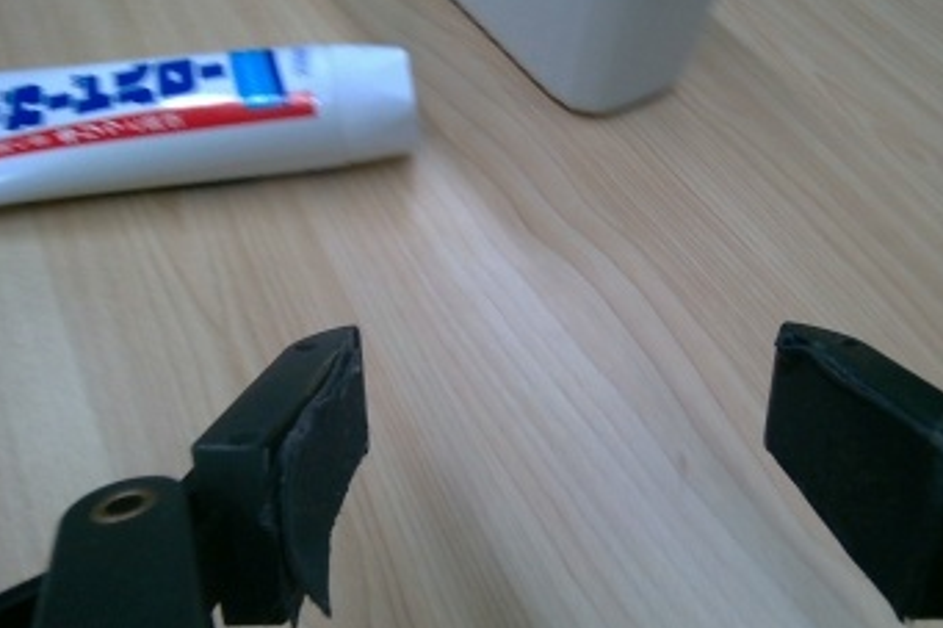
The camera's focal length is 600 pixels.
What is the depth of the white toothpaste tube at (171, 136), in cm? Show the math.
True span ≈ 3.9 cm
Opposite edges: (162, 60), (177, 183)
Span in the image = √((177 − 162)² + (183 − 60)²) = 124 px
Distance from the camera = focal length × true span / span in the image = 600 × 3.9 / 124 = 18.9 cm
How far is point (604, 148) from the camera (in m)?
0.248
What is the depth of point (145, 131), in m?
0.183
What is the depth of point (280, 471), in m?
0.066
